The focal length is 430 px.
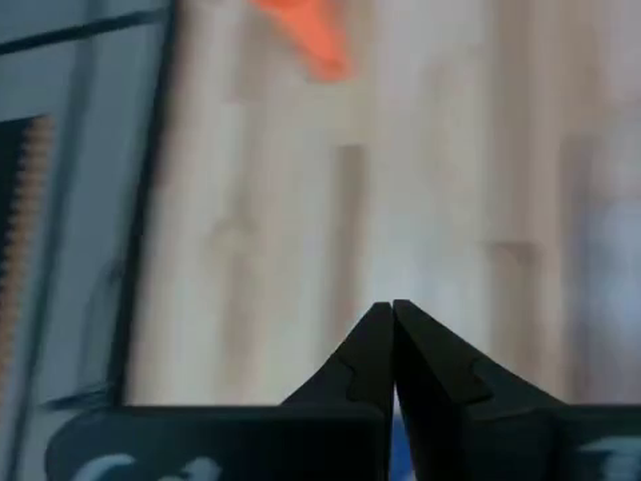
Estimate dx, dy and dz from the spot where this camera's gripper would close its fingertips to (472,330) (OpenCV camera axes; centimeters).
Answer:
(9.2, 4.5, 19.7)

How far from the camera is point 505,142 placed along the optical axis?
12.59 inches

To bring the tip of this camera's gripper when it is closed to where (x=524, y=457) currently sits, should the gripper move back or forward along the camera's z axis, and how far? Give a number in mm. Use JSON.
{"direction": "back", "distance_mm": 68}

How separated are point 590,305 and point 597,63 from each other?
177 millimetres

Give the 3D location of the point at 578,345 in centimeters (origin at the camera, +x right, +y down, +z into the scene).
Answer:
(17.3, 7.0, 27.5)

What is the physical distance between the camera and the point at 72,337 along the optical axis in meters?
0.50

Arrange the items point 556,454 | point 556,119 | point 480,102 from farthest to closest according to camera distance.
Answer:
1. point 480,102
2. point 556,119
3. point 556,454

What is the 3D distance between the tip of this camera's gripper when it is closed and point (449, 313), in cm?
22.3

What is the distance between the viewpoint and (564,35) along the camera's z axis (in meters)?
0.32

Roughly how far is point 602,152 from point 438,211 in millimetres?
121

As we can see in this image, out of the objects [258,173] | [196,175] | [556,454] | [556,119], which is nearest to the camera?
[556,454]

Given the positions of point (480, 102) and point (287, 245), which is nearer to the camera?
point (480, 102)

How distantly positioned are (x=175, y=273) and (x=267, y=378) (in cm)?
14.1

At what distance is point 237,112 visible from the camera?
1.425ft

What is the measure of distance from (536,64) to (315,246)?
22.5 centimetres

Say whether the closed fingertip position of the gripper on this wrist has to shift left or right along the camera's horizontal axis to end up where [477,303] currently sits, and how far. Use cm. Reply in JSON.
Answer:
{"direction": "right", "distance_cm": 9.7}

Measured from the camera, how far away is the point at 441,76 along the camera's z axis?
13.85 inches

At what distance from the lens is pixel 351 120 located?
0.38 metres

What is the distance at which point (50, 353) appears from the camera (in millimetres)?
515

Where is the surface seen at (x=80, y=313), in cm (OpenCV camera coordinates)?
(-27.1, 8.3, 50.6)

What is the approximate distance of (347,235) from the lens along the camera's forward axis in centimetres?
36.0

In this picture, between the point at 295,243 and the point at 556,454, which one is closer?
the point at 556,454

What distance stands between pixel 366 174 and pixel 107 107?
0.37 meters

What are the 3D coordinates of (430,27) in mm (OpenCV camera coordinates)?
(95, -182, 364)

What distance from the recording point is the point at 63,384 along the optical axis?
492 mm

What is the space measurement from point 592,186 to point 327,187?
0.20 m

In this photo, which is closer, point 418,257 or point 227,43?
point 418,257
